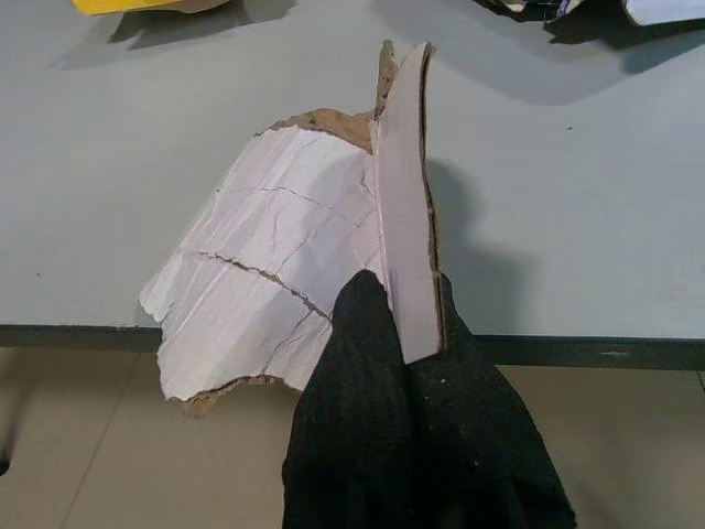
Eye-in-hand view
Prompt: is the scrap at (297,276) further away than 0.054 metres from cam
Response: yes

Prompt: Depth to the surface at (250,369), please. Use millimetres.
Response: Roughly 107 millimetres.

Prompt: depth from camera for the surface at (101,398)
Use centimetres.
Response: The depth is 82.7 centimetres.

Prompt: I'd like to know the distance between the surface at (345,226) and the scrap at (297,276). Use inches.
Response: 0.8 inches or so.

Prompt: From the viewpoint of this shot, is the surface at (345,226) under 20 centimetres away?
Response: yes

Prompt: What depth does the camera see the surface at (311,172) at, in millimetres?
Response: Roughly 130 millimetres from the viewpoint.

